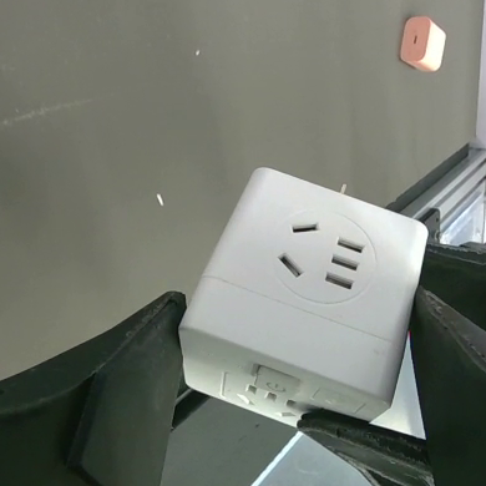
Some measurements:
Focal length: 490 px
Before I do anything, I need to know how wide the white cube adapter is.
approximately 57 millimetres
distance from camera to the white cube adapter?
approximately 127 millimetres
